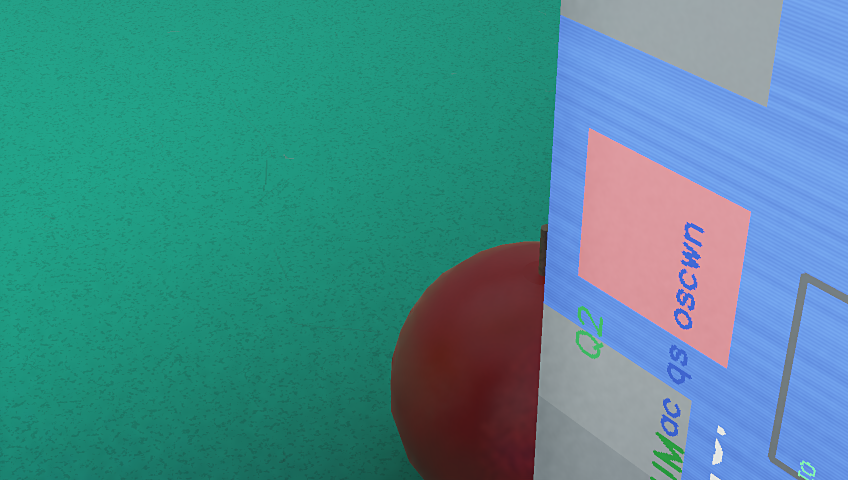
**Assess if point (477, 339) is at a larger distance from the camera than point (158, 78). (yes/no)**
No.

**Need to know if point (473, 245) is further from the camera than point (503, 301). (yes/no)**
Yes.

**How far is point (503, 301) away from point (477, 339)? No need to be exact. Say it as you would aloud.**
One centimetre.

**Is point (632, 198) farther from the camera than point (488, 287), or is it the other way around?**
Point (488, 287).

